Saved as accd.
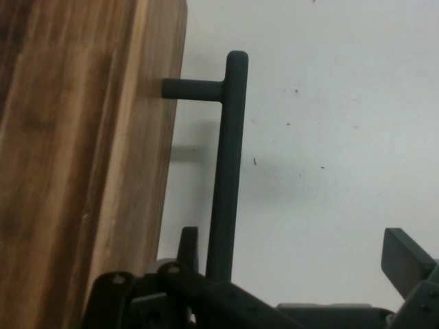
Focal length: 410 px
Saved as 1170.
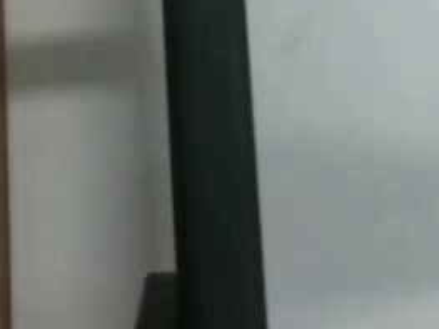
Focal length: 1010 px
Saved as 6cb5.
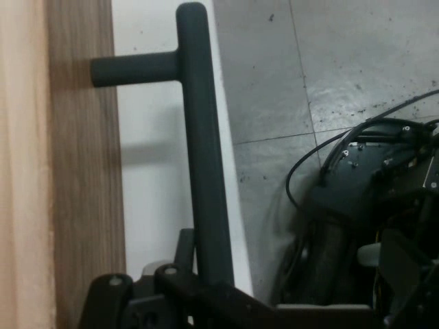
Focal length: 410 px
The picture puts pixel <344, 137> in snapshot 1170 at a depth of 25 centimetres.
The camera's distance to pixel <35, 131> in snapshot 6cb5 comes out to 11 centimetres.
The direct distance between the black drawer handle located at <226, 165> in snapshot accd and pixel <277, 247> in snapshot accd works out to 9 centimetres.
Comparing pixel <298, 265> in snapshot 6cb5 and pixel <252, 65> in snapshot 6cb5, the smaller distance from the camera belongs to pixel <298, 265> in snapshot 6cb5.
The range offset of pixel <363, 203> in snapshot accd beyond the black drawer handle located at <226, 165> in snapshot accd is 6 centimetres.
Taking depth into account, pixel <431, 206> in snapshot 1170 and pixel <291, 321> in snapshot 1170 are 4 centimetres apart.
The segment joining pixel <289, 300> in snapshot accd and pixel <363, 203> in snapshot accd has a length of 9 centimetres.
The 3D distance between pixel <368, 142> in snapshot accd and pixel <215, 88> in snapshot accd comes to 14 centimetres.
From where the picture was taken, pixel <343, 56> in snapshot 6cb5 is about 85 centimetres away.
